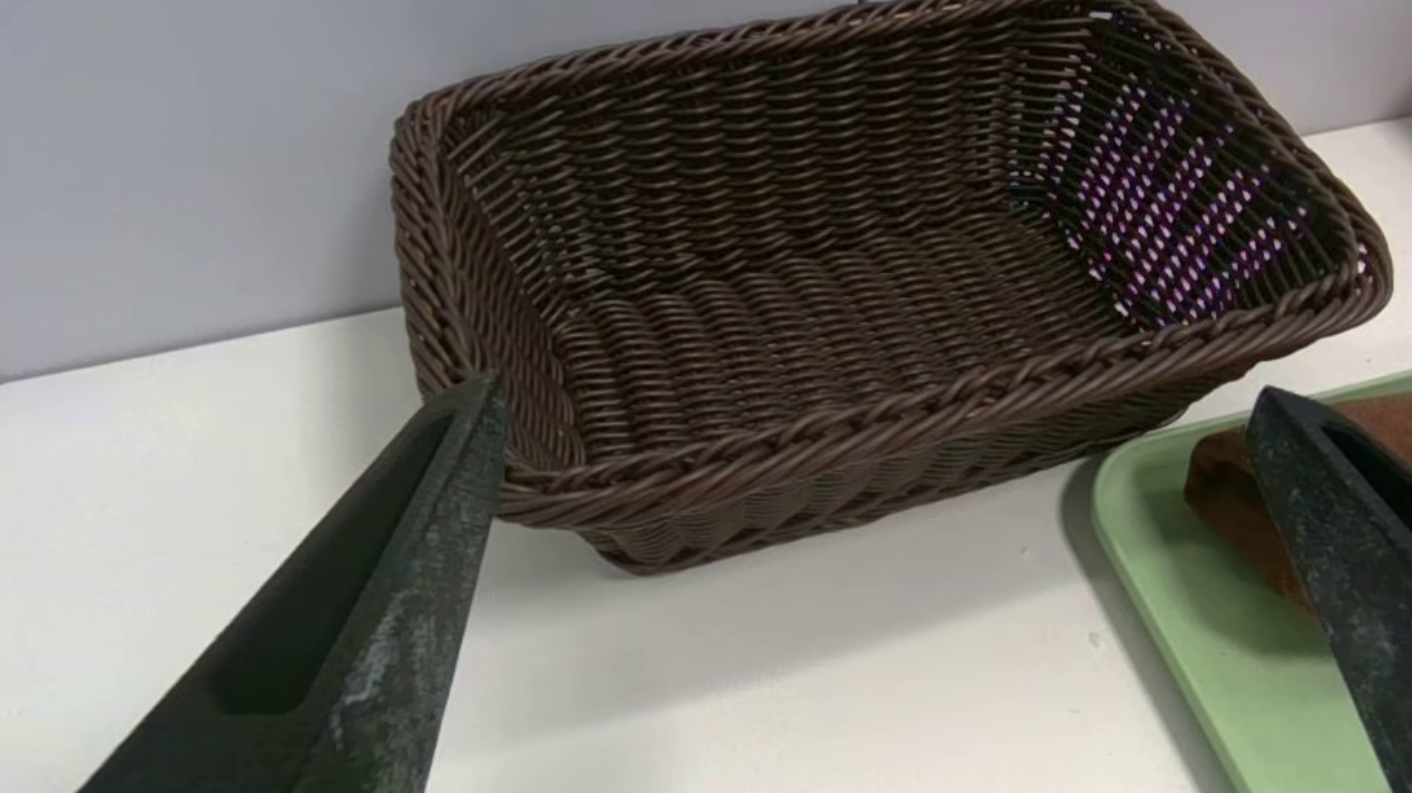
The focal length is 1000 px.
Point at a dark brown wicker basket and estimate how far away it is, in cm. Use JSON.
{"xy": [877, 264], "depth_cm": 43.5}
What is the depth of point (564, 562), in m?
0.356
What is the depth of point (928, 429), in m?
0.265
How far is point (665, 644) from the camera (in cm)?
33.6
